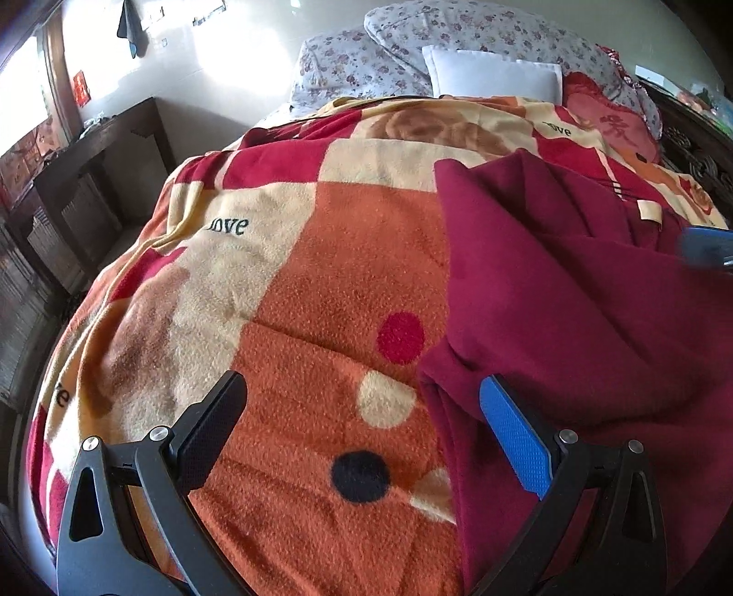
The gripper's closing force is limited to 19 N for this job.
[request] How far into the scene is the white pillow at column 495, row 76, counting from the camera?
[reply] 47.6 centimetres
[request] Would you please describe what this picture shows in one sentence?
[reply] A two-fingered gripper is held in front of a bed covered with a colourful blanket, with a maroon cloth lying on the right and pillows at the far end.
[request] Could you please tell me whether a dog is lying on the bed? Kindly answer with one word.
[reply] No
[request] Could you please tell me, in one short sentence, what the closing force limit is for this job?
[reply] The closing force limit is 19 N.
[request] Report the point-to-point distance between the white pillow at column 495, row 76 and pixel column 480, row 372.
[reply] 73.9 centimetres
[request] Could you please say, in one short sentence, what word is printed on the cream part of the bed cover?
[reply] The word "love" is printed on it.
